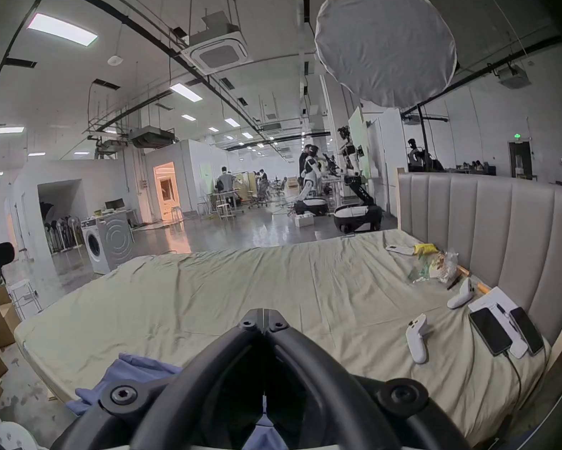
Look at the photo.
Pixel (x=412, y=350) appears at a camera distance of 0.34 meters.
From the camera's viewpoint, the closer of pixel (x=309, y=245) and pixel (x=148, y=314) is pixel (x=148, y=314).
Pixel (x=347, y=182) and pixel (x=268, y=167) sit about 5.01 meters from each other.
